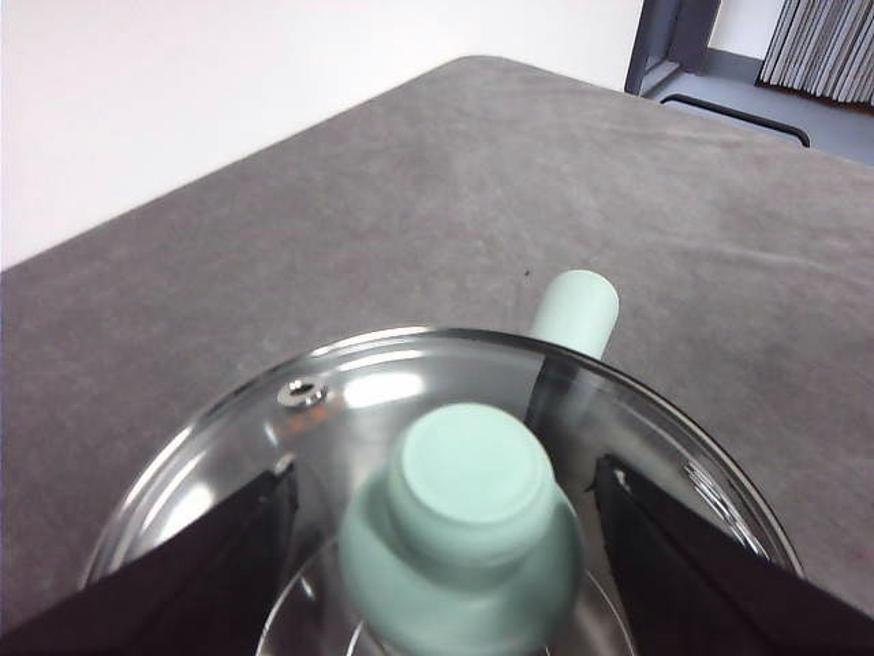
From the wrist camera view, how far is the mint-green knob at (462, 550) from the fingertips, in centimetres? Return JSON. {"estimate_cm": 1.9}
